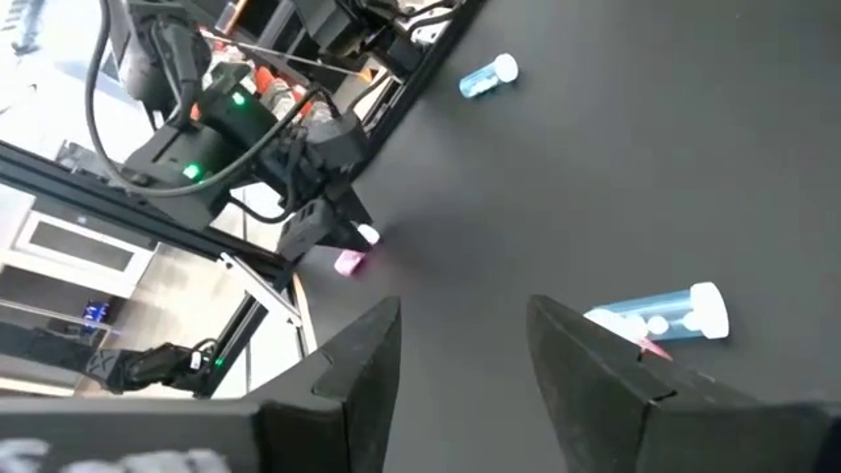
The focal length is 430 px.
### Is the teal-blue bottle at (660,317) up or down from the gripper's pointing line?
It's down in the gripper's frame.

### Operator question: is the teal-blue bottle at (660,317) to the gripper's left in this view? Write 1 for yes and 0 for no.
0

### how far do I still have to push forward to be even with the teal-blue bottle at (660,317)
9.4 cm along the approach axis.

